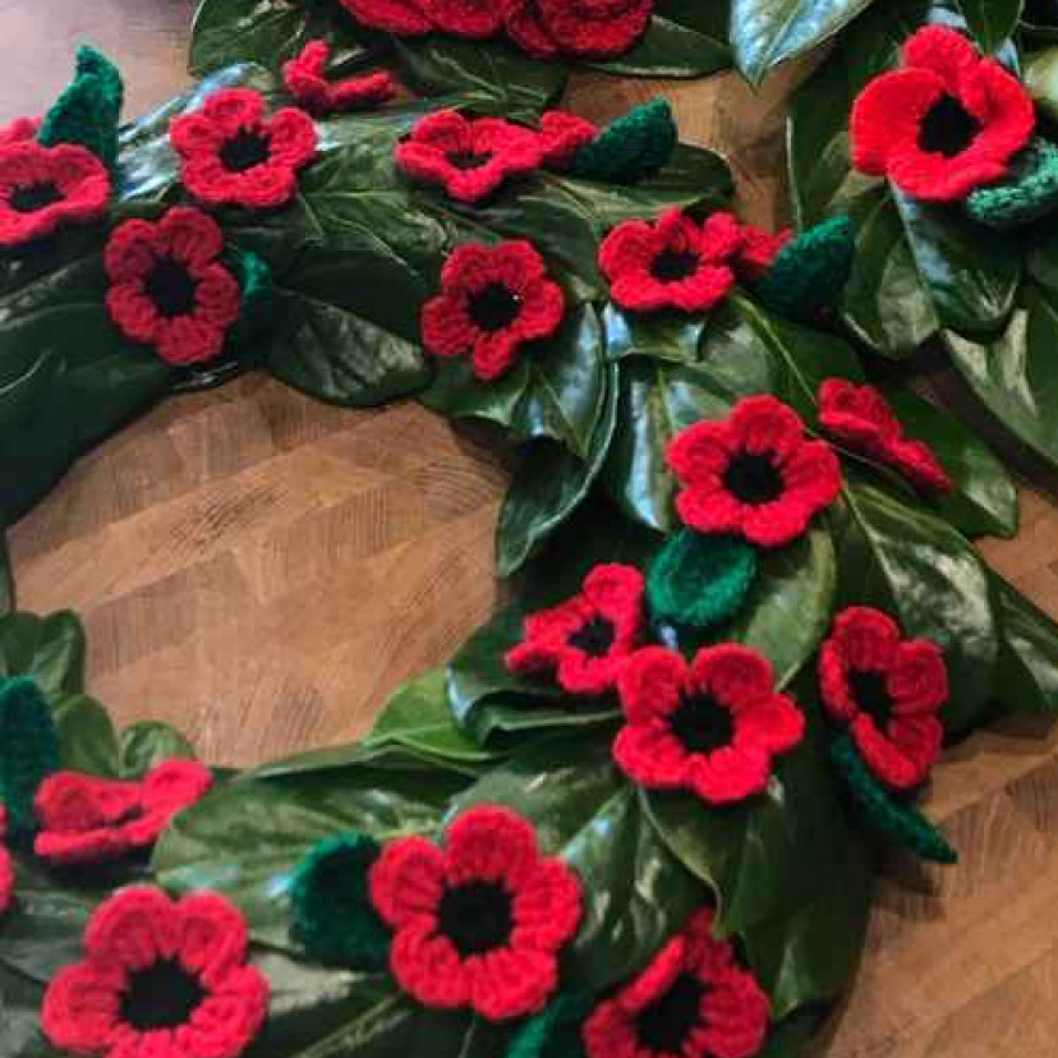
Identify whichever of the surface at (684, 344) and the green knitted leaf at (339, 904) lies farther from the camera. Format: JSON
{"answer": "surface at (684, 344)"}
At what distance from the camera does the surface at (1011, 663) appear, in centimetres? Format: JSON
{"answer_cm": 75.5}
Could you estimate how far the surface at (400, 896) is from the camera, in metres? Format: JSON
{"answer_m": 0.666}
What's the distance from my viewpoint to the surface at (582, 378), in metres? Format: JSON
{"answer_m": 0.795}
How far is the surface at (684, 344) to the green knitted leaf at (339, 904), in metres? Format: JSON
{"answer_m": 0.219}
